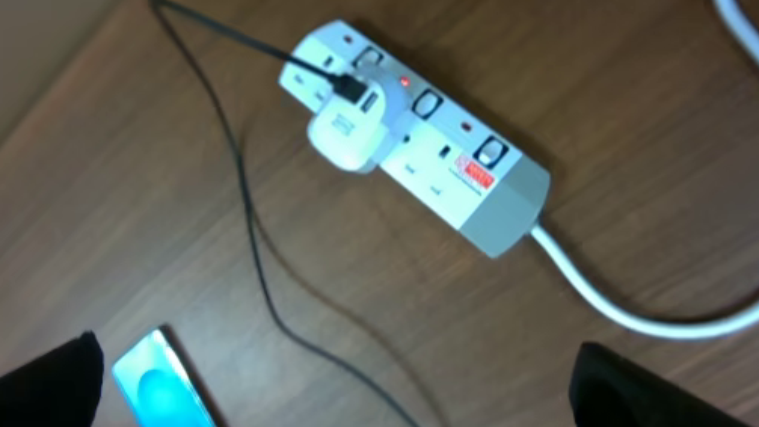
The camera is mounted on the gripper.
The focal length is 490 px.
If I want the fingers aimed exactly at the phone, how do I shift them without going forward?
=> Left by 0.156 meters, down by 0.262 meters.
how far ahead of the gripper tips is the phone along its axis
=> 0.239 meters.
